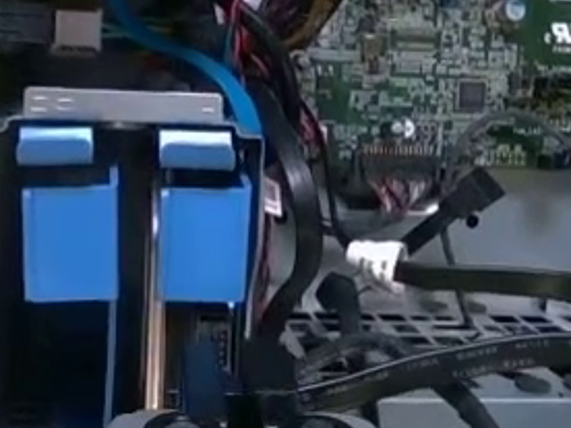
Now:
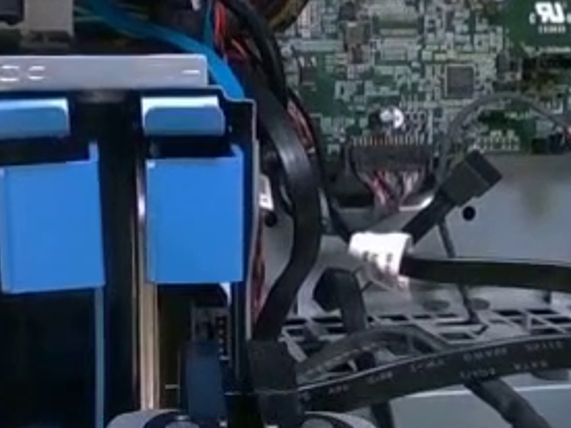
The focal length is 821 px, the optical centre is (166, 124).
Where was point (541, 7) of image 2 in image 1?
[557, 27]
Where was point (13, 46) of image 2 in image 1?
[43, 60]
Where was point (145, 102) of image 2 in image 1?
[163, 135]
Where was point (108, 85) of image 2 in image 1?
[130, 118]
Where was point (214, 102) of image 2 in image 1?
[226, 139]
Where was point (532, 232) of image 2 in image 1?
[533, 242]
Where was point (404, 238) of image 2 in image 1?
[400, 249]
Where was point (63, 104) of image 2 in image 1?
[87, 134]
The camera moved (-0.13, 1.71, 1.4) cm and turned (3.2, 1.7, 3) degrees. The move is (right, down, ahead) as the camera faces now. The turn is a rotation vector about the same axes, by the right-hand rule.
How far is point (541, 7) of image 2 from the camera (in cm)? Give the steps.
In image 1: (557, 27)
Lens distortion: small
Corrected for the turn = (557, 27) rotated by (-3.2, -1.7, -3) degrees = (521, 55)
Shift in y = 55 − 7 = 48 px
Pixels from centre = 55 − 124 = -69 px
Depth = (focal length × move down − pixels from centre × move ahead) / shift = (821 × 1.71 − (-69) × 1.4) / 48 = (1403.91 − (-96.6)) / 48 = 1500.51 / 48 = 31.3 cm
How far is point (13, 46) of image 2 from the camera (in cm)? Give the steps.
In image 1: (43, 60)
Lens distortion: small
Corrected for the turn = (43, 60) rotated by (-3.2, -1.7, -3) degrees = (16, 113)
Shift in y = 113 − 46 = 67 px
Pixels from centre = 113 − 124 = -11 px
Depth = (focal length × move down − pixels from centre × move ahead) / shift = (821 × 1.71 − (-11) × 1.4) / 67 = (1403.91 − (-15.4)) / 67 = 1419.31 / 67 = 21.2 cm
